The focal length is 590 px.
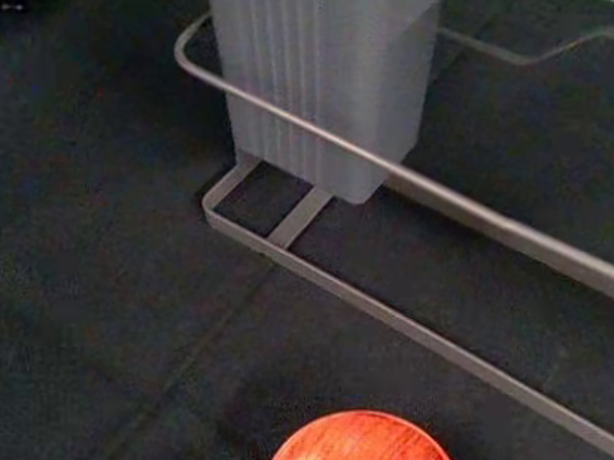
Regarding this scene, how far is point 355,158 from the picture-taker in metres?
0.19

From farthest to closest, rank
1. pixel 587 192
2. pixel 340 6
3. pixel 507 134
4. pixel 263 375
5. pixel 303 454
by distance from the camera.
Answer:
pixel 507 134
pixel 587 192
pixel 263 375
pixel 303 454
pixel 340 6

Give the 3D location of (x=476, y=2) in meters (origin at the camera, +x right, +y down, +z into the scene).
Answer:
(0.101, -0.136, 0.359)

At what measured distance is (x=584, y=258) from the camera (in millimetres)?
144

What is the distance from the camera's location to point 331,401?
0.21m

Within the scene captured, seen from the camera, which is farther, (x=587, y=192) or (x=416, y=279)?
(x=587, y=192)

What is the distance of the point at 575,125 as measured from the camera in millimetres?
291

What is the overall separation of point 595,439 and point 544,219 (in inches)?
3.94

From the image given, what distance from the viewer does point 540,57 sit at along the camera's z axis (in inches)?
12.76

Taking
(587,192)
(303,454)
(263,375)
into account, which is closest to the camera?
(303,454)

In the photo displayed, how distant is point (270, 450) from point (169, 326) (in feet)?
0.21

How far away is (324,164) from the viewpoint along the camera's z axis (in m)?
0.20

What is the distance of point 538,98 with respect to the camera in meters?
0.30

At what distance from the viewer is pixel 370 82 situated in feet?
0.55

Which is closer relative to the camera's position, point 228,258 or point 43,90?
point 228,258

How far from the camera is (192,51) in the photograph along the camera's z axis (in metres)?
0.33

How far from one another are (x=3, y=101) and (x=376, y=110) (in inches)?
8.72

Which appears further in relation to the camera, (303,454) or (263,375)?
(263,375)

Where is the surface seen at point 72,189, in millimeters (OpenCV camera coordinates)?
(-107, -18, 271)

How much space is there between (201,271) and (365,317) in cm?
7.0

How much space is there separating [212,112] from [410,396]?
174mm

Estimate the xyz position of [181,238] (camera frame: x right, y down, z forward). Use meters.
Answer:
(-0.054, 0.004, 0.253)

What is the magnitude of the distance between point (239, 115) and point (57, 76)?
0.515 feet
